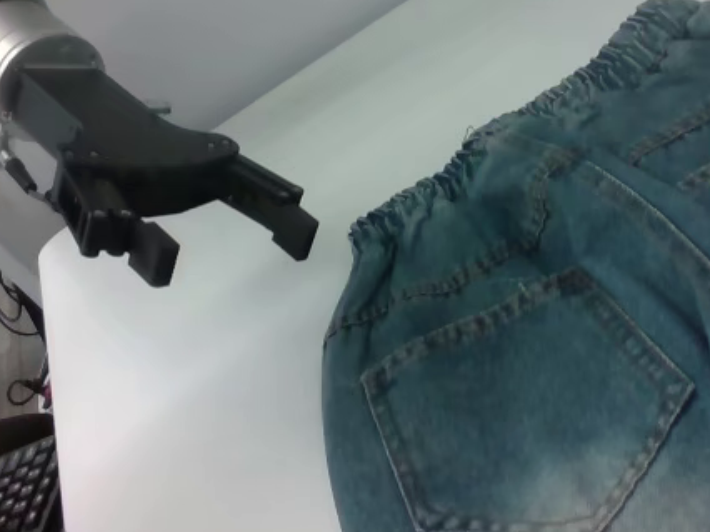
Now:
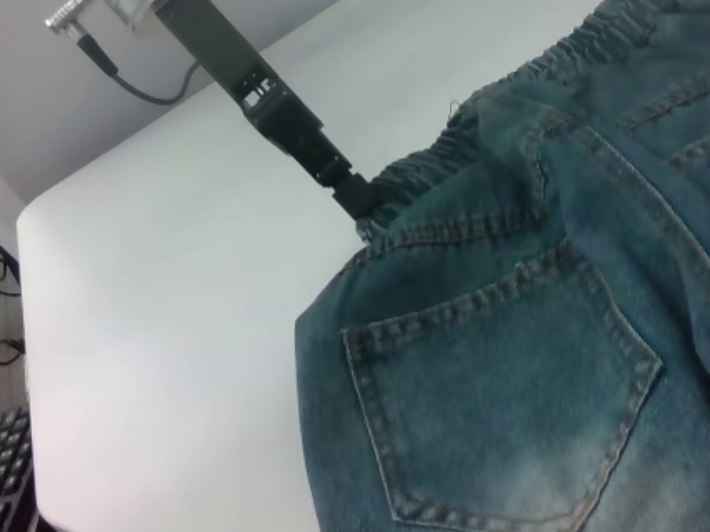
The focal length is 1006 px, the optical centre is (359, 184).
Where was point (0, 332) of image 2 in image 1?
[14, 372]
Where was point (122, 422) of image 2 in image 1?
[145, 445]
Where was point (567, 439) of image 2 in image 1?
[587, 450]
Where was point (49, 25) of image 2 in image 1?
hidden
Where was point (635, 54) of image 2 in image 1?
[647, 80]
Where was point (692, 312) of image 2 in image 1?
[708, 325]
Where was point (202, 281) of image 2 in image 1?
[223, 306]
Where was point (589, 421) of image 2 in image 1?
[609, 432]
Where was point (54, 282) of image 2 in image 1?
[75, 311]
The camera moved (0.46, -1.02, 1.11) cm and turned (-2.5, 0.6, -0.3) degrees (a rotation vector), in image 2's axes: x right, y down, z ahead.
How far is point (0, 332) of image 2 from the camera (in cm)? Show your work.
Match in image 1: (14, 372)
Lens distortion: small
Corrected for the turn = (14, 372) rotated by (2.5, -0.6, 0.3) degrees = (4, 326)
Disparity in y = 326 - 332 = -6 px, too small to triangulate
Depth by eye ~ 228.9 cm
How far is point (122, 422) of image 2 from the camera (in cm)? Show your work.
Match in image 1: (145, 445)
Lens distortion: small
Corrected for the turn = (145, 445) rotated by (2.5, -0.6, 0.3) degrees = (135, 398)
Disparity in y = 398 - 422 = -24 px
Pixels from centre = 398 - 184 = 214 px
Depth = (focal length * move down - pixels from centre * move ahead) / disparity = (1006 * (-1.02) - 214 * 1.11) / (-24) = (-1026.12 - 237.54) / (-24) = -1263.66 / (-24) = 52.7 cm
